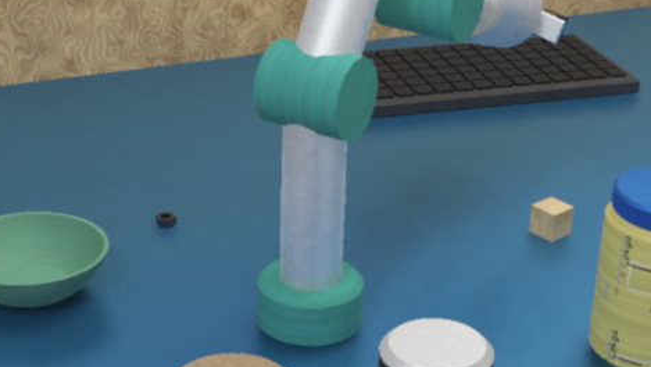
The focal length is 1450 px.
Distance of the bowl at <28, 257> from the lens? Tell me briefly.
The bowl at <28, 257> sits 99.1 centimetres from the camera.
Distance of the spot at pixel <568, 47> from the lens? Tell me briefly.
The spot at pixel <568, 47> sits 138.5 centimetres from the camera.
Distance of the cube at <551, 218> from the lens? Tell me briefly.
The cube at <551, 218> sits 104.6 centimetres from the camera.
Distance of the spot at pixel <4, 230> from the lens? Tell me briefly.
The spot at pixel <4, 230> sits 99.1 centimetres from the camera.
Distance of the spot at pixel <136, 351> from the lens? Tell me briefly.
The spot at pixel <136, 351> sits 90.1 centimetres from the camera.
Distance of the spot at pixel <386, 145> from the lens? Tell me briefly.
The spot at pixel <386, 145> sits 120.3 centimetres from the camera.
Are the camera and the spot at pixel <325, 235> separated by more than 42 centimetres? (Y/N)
Y.
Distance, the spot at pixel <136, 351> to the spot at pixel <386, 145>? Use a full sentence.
The Euclidean distance from the spot at pixel <136, 351> to the spot at pixel <386, 145> measures 37.1 centimetres.
